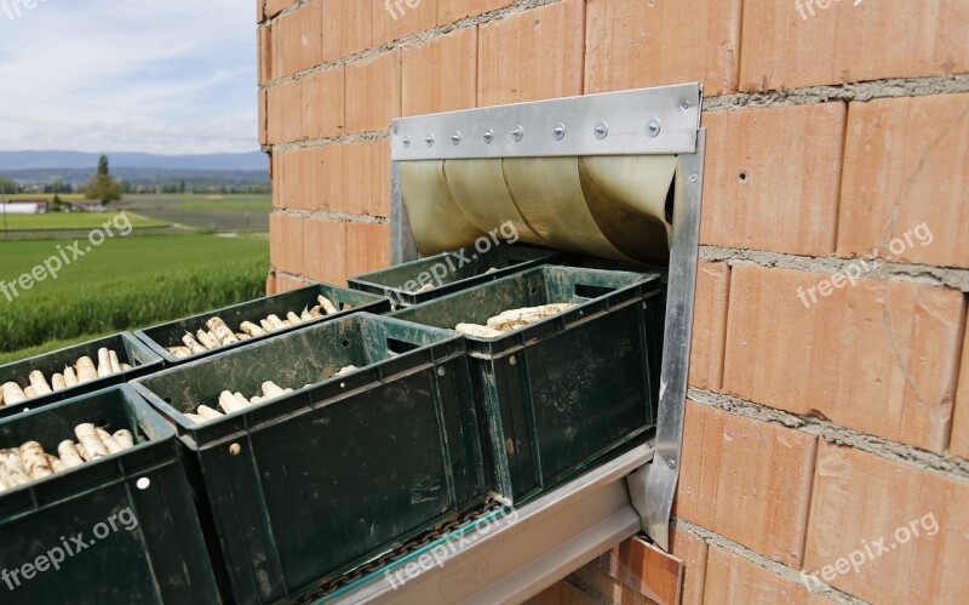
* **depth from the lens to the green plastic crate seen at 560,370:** 1426 mm
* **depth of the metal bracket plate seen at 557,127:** 1606 mm
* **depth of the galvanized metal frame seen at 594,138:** 1537 mm
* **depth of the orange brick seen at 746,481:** 1366 mm
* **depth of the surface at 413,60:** 1977 mm
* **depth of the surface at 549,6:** 1618 mm
